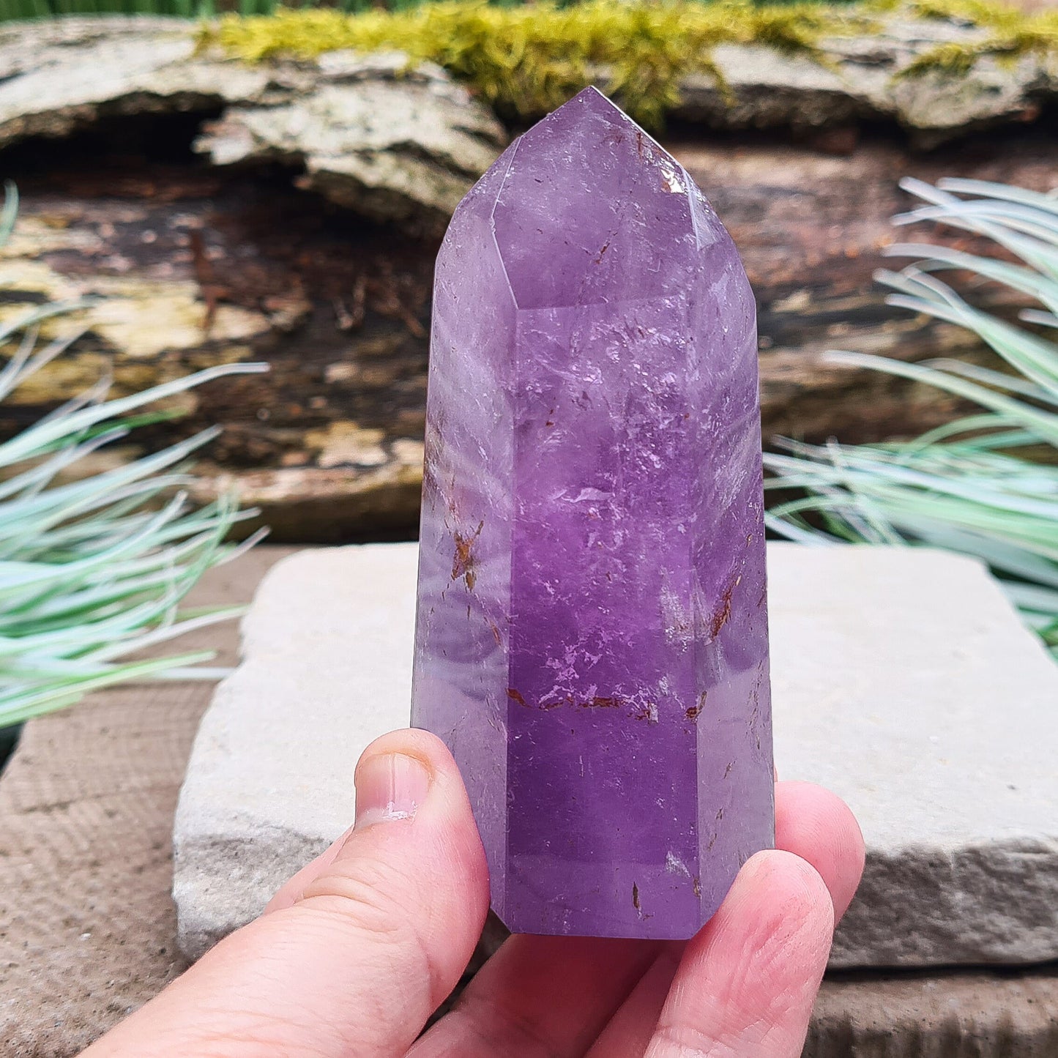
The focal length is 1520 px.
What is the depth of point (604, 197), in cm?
20.4
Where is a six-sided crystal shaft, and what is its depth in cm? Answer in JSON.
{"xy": [597, 534], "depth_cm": 20.2}
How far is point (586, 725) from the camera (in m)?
0.205
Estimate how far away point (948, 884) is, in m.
0.259
